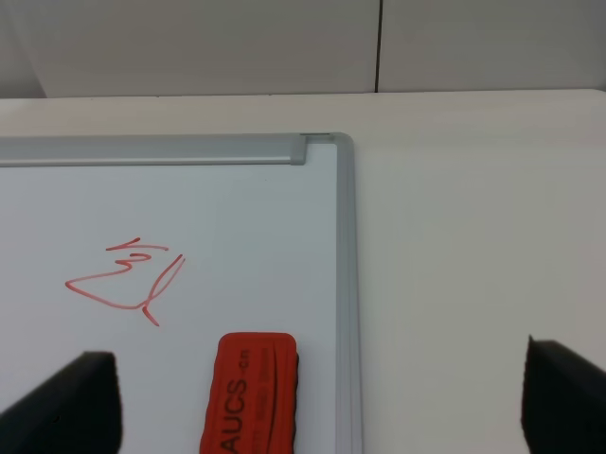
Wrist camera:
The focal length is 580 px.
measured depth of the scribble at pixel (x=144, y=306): 47.0 cm
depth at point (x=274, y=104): 68.0 cm
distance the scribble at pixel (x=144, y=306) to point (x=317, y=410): 16.9 cm
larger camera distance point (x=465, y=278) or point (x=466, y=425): point (x=465, y=278)
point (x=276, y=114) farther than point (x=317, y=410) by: 26.7 cm
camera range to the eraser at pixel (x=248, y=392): 38.7 cm
